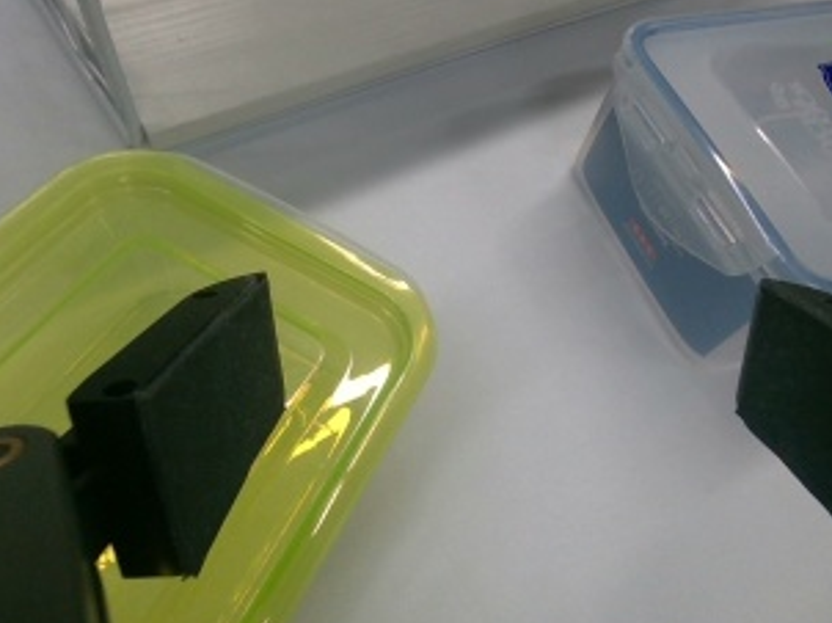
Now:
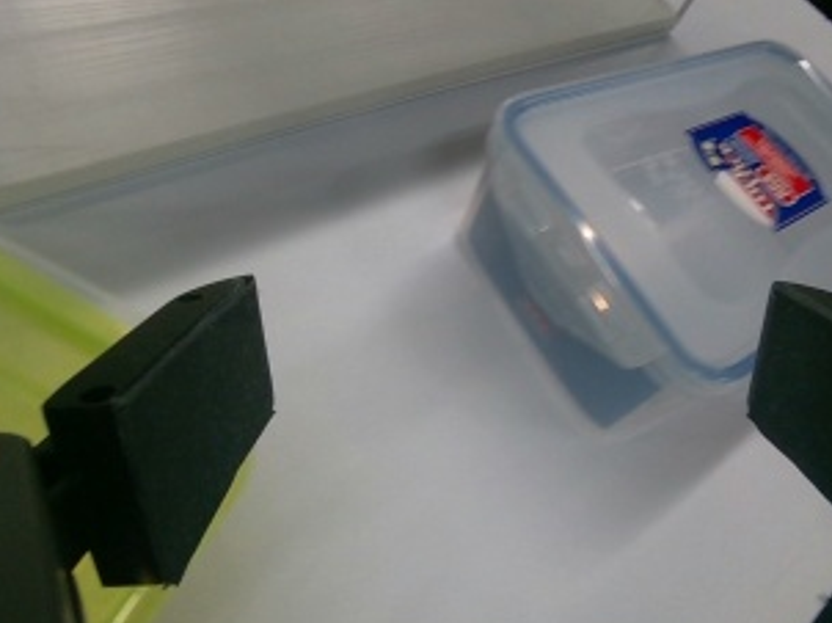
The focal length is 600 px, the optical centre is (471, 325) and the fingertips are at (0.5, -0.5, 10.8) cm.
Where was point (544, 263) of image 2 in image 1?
[659, 176]
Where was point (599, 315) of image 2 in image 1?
[709, 226]
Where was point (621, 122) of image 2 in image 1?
[751, 52]
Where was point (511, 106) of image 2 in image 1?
[639, 28]
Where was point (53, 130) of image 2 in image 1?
[205, 77]
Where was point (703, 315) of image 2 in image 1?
[823, 231]
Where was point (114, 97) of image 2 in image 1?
[252, 46]
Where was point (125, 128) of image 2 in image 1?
[265, 72]
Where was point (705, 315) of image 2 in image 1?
[824, 231]
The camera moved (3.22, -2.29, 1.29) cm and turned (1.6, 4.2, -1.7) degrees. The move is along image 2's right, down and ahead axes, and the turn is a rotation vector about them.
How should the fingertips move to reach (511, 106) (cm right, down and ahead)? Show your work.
Same point in image 1: (639, 28)
Lens distortion: small
With the camera's turn undone = (639, 28) rotated by (-1.6, -4.2, 1.7) degrees = (599, 58)
Parallax in x = 599 − 511 = 88 px
Pixels from centre = 599 − 471 = 128 px
Depth = (focal length × move right − pixels from centre × move ahead) / parallax = (600 × 3.22 − 128 × 1.29) / 88 = (1932 − 165.12) / 88 = 1766.88 / 88 = 20.1 cm
Right of the camera = (x − centre x) × depth / focal length = (511 − 471) × 20.1 / 600 = 1.3 cm
Down from the camera = (y − centre y) × depth / focal length = (106 − 325) × 20.1 / 600 = -7.3 cm
From the fingertips = (right, down, depth) − fingertips = (1.3, -7.3, 20.1) − (0.5, -0.5, 10.8) = (0.8, -6.8, 9.3) cm
Would the fingertips close on that exact spot? no
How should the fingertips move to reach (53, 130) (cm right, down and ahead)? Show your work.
Same point in image 1: (205, 77)
Lens distortion: small
With the camera's turn undone = (205, 77) rotated by (-1.6, -4.2, 1.7) degrees = (162, 79)
Parallax in x = 162 − 53 = 109 px
Pixels from centre = 162 − 471 = -309 px
Depth = (focal length × move right − pixels from centre × move ahead) / parallax = (600 × 3.22 − (-309) × 1.29) / 109 = (1932 − (-398.61)) / 109 = 2330.61 / 109 = 21.4 cm
Right of the camera ≈ -15.1 cm
Down from the camera ≈ -7.0 cm
From the fingertips = (right, down, depth) − fingertips = (-15.1, -7.0, 21.4) − (0.5, -0.5, 10.8) = (-15.6, -6.5, 10.6) cm
Would the fingertips close on that exact spot? no
